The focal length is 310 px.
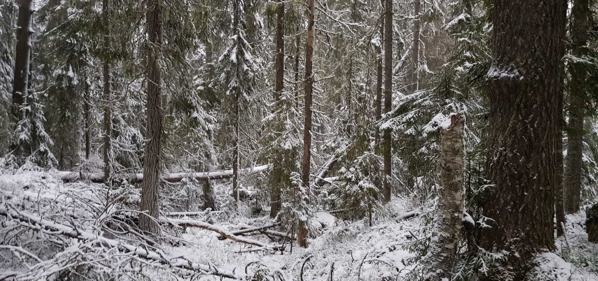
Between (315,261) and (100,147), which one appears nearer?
(315,261)

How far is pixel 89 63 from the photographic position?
11.3 metres

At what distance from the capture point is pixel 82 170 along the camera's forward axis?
10.8 m

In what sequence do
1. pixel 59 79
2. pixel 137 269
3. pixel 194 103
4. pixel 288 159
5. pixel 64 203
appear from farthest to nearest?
pixel 59 79 → pixel 288 159 → pixel 194 103 → pixel 64 203 → pixel 137 269

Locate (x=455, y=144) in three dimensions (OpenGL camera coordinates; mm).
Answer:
(1937, -48, -3773)

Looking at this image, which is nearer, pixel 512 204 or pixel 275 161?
pixel 512 204

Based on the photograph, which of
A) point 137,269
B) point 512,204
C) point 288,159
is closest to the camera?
point 512,204

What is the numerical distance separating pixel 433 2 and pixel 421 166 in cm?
695

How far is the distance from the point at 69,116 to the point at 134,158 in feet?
9.24

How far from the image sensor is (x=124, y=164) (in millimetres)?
13055

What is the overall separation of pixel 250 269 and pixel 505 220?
5.12 metres

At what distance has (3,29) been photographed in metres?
15.5

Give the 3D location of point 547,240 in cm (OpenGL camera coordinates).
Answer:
(314, -126, -387)

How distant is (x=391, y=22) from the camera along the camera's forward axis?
11.0 metres

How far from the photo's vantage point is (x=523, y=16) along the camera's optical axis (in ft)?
12.8

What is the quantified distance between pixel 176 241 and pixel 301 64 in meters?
9.95

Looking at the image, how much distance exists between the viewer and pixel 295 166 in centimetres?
955

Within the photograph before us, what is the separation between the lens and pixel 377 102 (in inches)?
476

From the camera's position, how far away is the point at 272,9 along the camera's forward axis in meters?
9.07

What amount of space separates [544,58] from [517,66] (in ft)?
1.02

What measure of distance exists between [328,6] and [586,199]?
14.8m

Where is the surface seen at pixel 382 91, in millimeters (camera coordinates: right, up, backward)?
(4267, 2503, -15586)

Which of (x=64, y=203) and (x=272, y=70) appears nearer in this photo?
(x=64, y=203)
